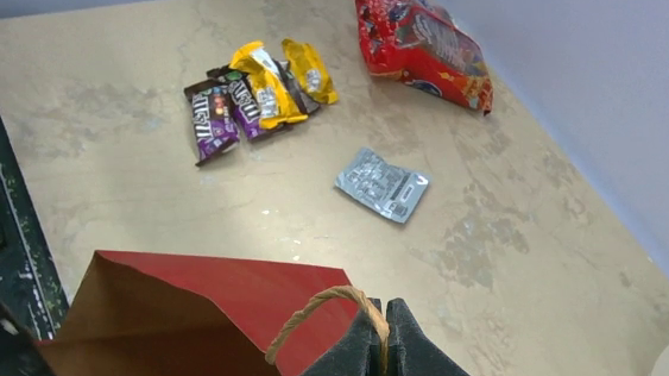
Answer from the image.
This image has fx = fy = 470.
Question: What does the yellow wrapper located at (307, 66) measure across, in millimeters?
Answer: Somewhere near 42 mm.

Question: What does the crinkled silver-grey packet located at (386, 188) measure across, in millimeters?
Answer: Somewhere near 102 mm.

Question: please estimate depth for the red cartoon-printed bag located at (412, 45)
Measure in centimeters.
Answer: The camera is 63.6 cm from the red cartoon-printed bag located at (412, 45).

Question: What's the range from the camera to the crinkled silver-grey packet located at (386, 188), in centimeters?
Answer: It's 61.9 cm away.

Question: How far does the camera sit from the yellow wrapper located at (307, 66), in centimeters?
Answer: Approximately 65.6 cm.

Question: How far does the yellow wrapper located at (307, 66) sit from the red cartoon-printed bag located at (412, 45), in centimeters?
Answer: 15.1 cm

